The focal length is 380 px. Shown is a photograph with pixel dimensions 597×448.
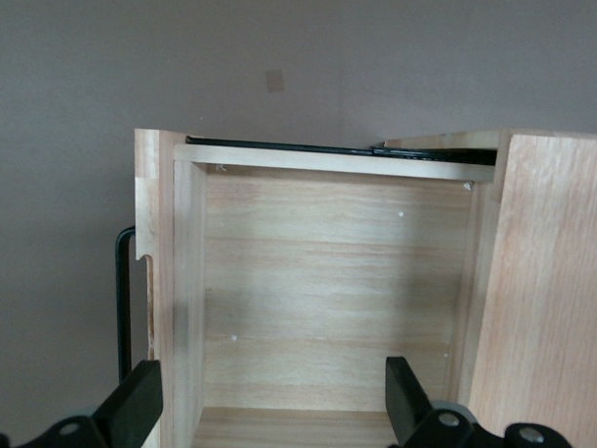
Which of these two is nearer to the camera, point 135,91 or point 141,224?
point 141,224

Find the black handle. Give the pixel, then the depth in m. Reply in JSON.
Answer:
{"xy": [125, 298], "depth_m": 0.329}

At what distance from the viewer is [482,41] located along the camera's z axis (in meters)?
0.553

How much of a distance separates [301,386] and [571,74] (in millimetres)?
592

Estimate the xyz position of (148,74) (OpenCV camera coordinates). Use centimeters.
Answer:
(-21.4, -21.4, 54.2)

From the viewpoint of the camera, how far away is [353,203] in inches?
14.62

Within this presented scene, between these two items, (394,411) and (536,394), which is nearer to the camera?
(394,411)

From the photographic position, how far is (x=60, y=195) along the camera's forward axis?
56.7cm

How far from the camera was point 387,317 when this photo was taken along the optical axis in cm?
39.7

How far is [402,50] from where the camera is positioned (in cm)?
55.1

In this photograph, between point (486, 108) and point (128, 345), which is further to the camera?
point (486, 108)

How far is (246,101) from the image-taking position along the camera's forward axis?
0.554 meters

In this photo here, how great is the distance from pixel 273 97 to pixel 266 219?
0.258 m

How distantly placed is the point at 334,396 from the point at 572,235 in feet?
0.915

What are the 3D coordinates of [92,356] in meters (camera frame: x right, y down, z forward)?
(-0.333, 0.214, 0.614)

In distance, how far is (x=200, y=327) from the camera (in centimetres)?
36.9

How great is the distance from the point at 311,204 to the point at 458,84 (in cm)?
35.1

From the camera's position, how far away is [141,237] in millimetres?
268
